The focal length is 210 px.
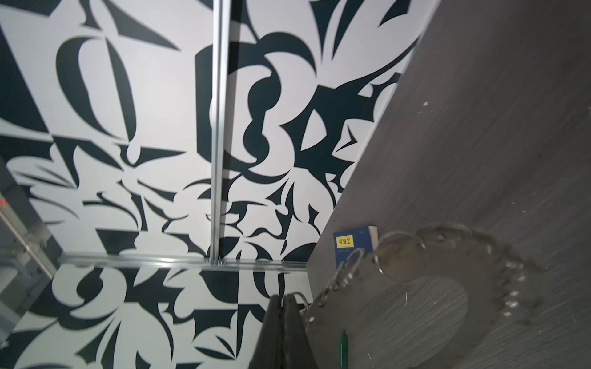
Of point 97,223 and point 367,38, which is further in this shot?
point 97,223

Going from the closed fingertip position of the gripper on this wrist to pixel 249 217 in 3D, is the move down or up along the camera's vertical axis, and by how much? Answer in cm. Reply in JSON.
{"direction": "down", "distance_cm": 5.5}

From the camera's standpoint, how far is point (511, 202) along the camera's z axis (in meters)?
0.265

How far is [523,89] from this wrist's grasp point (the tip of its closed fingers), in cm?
39.1

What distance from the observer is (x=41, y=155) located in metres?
0.531

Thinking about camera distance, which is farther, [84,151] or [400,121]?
[84,151]

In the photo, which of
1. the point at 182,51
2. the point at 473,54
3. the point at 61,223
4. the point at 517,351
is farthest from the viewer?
the point at 61,223

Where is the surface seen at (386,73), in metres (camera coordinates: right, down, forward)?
(0.254, -0.258, 0.503)

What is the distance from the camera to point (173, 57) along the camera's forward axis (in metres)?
0.442

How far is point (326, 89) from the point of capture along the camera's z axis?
516mm

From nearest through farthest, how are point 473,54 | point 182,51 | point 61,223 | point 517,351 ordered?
point 517,351 → point 473,54 → point 182,51 → point 61,223

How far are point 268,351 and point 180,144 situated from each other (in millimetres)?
586

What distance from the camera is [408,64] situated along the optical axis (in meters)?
0.462

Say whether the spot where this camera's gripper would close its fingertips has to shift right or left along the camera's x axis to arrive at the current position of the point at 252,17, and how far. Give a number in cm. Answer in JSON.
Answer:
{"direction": "left", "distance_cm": 5.9}

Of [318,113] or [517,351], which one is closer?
[517,351]

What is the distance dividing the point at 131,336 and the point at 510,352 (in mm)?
893

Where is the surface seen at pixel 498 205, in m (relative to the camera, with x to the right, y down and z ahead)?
(0.290, 0.024, 0.277)

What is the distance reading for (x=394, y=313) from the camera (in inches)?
16.69

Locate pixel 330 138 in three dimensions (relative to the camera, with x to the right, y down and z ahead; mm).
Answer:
(138, -130, 599)

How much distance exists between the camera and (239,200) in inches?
27.73

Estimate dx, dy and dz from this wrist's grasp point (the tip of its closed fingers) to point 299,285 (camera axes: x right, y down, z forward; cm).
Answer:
(7.7, 35.4, 81.2)

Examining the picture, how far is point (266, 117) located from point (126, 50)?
31.4 cm

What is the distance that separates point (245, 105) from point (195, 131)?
5.86 inches

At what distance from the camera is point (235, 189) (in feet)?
2.214

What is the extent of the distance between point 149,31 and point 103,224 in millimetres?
599

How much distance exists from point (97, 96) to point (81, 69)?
0.170 feet

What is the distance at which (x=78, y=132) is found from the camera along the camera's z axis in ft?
1.669
